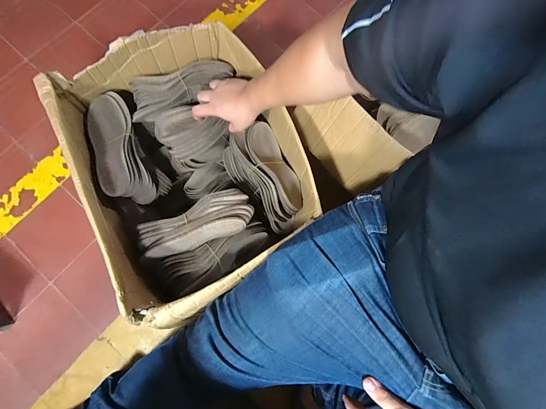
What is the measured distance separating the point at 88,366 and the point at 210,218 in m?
0.553

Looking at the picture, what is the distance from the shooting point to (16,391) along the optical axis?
73.0cm

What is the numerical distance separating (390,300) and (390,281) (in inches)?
0.97

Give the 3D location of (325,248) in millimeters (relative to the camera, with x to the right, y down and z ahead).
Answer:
(80, 68, 426)

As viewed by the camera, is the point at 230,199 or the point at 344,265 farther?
the point at 230,199

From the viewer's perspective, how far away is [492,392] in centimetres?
22.7

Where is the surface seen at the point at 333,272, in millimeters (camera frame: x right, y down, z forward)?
(87, 99, 403)

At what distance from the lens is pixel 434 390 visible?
0.350m

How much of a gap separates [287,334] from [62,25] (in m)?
1.189

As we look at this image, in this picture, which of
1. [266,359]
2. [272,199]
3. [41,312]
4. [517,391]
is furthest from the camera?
[41,312]

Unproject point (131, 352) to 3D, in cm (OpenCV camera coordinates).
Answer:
(-38.2, 40.0, 75.2)

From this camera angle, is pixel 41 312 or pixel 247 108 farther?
pixel 41 312

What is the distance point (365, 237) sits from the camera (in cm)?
40.6

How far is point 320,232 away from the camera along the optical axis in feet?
1.471

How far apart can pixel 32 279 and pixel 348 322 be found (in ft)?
2.881

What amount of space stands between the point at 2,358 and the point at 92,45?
3.208ft

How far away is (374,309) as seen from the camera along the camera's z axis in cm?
37.8

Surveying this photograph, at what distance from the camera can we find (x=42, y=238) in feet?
2.677

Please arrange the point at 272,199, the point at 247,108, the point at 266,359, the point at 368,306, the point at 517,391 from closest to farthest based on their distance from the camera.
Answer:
1. the point at 517,391
2. the point at 368,306
3. the point at 266,359
4. the point at 247,108
5. the point at 272,199

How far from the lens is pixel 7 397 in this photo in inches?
28.65

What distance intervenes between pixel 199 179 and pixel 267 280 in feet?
1.226

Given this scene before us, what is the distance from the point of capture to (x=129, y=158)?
0.631 meters

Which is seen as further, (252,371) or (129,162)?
(129,162)
